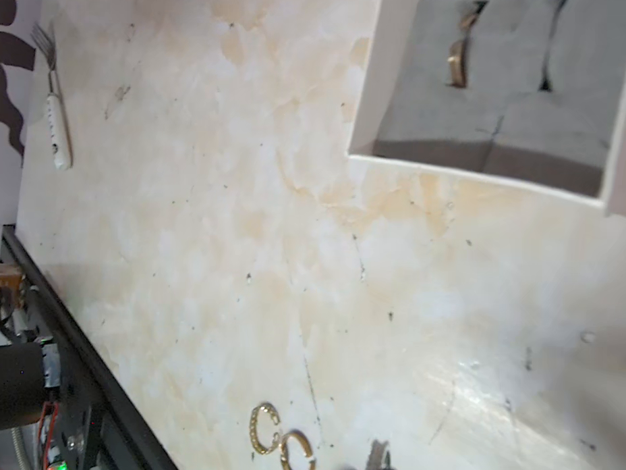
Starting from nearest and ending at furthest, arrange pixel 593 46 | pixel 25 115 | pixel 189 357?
pixel 593 46, pixel 189 357, pixel 25 115

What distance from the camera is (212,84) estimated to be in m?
0.27

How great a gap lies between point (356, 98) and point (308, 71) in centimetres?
3.4

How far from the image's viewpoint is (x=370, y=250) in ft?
0.55

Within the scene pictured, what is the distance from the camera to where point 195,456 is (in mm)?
258

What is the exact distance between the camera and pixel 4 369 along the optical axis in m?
0.39

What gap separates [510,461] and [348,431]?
6.6 cm

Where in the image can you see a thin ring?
[287,466]

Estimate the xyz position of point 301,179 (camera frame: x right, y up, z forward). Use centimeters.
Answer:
(-0.3, 2.2, 20.0)

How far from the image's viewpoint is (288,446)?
0.20 metres

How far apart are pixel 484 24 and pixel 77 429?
1.252ft

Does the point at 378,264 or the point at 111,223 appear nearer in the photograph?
the point at 378,264

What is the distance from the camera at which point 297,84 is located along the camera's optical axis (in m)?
0.21

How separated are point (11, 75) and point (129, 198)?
0.40 metres

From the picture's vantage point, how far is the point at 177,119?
29.6 centimetres

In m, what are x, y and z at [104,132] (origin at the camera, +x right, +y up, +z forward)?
(-0.164, 0.077, 0.395)

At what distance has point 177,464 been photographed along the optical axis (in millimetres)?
274

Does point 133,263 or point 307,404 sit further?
point 133,263
